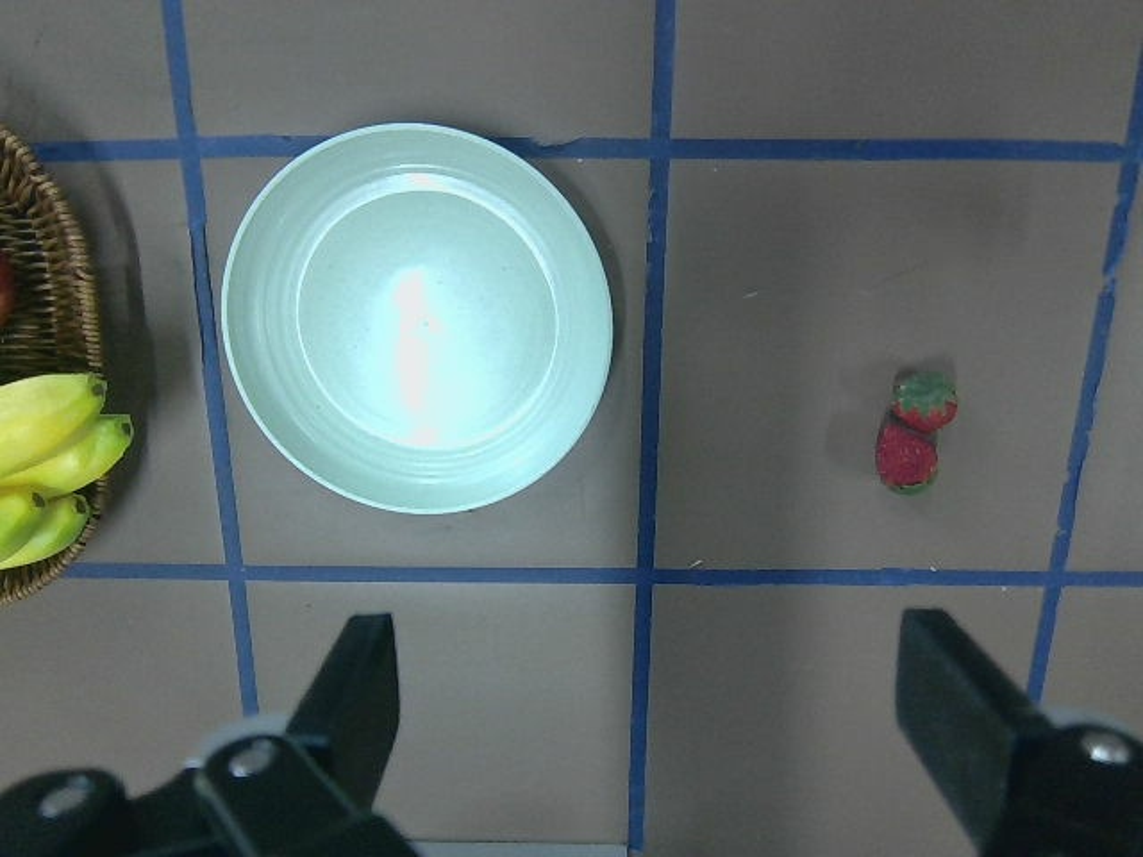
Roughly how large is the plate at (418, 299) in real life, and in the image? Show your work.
Actual size ≈ 19.7 cm
Edge pixels: (222, 319), (611, 319)
Apparent size = 611 - 222 = 389 px
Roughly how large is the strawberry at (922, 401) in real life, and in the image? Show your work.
Actual size ≈ 3.1 cm
Edge pixels: (893, 401), (956, 401)
Apparent size = 956 - 893 = 63 px
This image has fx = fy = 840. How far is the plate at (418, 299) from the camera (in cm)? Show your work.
Depth = focal length * actual size / apparent size = 840 * 19.7 / 389 = 42.5 cm
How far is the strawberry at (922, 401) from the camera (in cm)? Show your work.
Depth = focal length * actual size / apparent size = 840 * 3.1 / 63 = 41.3 cm
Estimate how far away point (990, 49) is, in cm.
40.6
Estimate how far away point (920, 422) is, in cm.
43.5
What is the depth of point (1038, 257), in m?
0.43
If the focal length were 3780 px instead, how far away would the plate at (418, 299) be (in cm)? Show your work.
Depth = focal length * actual size / apparent size = 3780 * 19.7 / 389 = 191.4 cm
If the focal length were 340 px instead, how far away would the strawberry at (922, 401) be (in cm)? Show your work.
Depth = focal length * actual size / apparent size = 340 * 3.1 / 63 = 16.7 cm
